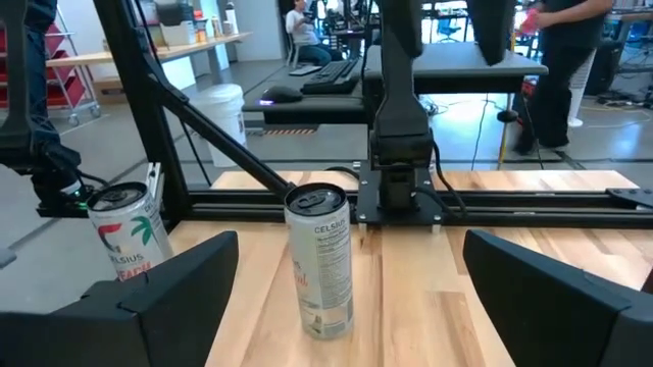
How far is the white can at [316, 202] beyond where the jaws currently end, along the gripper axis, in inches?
about 6.6 inches

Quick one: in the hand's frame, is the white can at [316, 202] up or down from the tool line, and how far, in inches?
down 2.3 inches

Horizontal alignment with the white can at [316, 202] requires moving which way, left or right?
left

